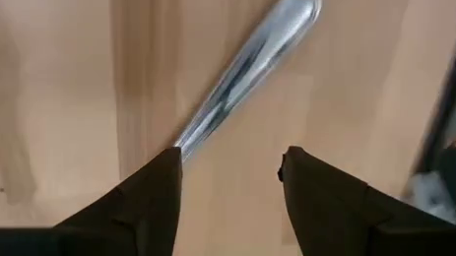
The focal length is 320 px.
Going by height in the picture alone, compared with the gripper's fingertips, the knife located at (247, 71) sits higher.
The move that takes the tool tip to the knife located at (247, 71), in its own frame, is 0.8 centimeters right, 2.3 centimeters up and 3.9 centimeters forward.
